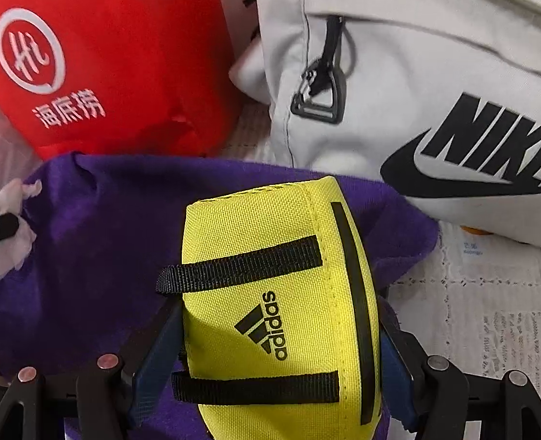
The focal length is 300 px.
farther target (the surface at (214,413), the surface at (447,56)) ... the surface at (447,56)
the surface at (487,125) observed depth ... 122 mm
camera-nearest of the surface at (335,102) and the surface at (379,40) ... the surface at (379,40)
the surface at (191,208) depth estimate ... 111 mm
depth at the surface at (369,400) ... 78 mm
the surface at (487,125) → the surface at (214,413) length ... 186 mm
